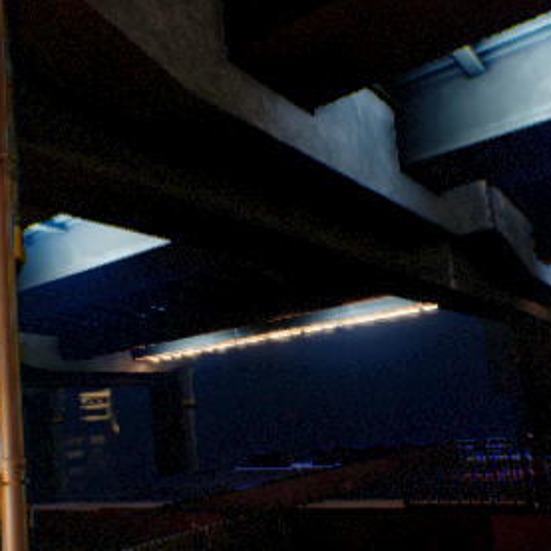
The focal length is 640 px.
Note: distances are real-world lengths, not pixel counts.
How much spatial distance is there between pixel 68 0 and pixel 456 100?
317 inches

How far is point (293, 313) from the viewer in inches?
1143

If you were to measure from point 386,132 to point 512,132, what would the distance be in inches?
91.9

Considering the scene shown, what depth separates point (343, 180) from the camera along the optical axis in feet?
36.3

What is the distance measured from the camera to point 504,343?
42.7m

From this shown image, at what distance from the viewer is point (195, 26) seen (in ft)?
27.1

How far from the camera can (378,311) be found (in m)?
31.1

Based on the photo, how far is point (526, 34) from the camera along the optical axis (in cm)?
1164

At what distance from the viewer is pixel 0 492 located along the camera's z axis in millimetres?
5430

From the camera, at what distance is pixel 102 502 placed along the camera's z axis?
27.6m

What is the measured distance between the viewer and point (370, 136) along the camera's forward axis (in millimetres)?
12177

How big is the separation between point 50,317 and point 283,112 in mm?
25822

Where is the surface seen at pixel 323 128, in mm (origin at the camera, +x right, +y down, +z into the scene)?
(781, -2312, 10603)

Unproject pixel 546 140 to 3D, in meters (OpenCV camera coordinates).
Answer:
(5.15, -2.49, 12.42)

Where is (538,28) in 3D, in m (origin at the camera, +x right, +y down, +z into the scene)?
(4.54, -4.18, 11.50)
